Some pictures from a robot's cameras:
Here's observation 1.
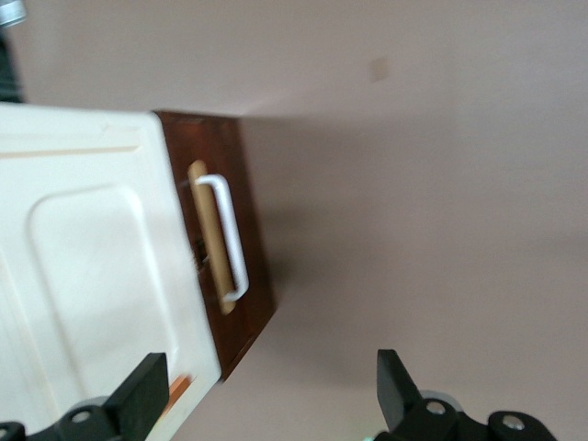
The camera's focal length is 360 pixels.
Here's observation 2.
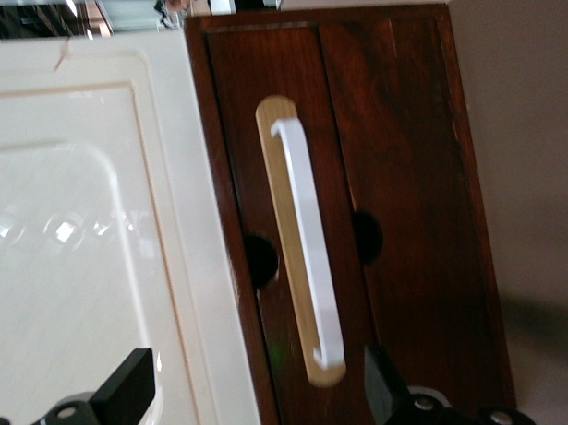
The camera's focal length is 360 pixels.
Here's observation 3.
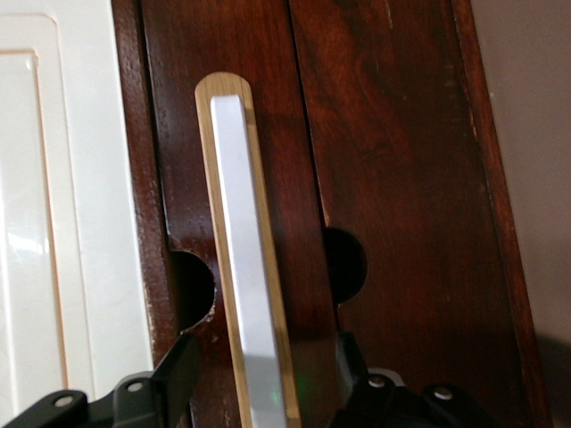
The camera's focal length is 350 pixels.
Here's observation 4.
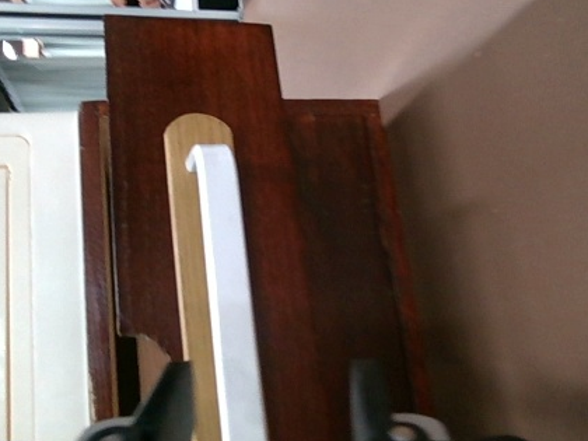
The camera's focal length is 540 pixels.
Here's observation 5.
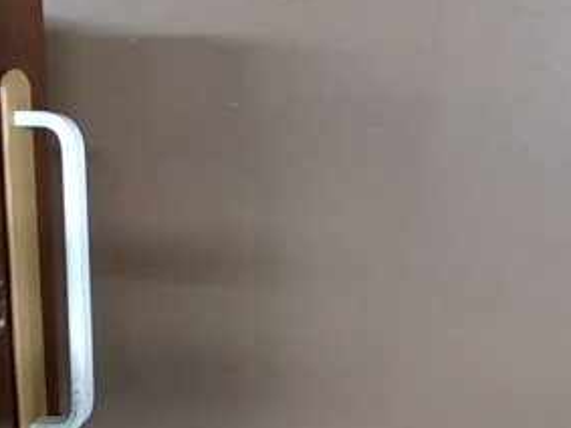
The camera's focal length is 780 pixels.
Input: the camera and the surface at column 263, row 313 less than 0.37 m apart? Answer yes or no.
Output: No.
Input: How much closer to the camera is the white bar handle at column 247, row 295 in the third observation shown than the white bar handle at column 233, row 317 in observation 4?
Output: 0.027 m.
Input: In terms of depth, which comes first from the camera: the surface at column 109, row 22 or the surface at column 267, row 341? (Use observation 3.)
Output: The surface at column 267, row 341.
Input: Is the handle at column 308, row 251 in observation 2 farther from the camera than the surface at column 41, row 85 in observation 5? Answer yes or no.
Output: No.
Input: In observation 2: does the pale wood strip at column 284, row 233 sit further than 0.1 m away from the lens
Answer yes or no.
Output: Yes.
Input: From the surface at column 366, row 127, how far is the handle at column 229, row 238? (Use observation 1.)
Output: 0.259 m.
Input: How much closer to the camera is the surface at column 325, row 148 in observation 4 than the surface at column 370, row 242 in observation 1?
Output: 0.204 m.
